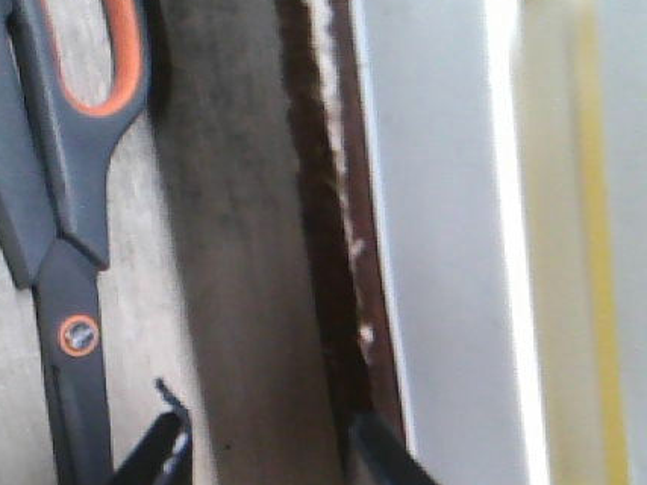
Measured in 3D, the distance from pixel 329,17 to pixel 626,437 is 97 mm.
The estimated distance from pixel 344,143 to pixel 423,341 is 40 mm.
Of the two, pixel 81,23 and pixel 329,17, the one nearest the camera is pixel 329,17.
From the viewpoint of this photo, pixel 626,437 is 145 mm away.
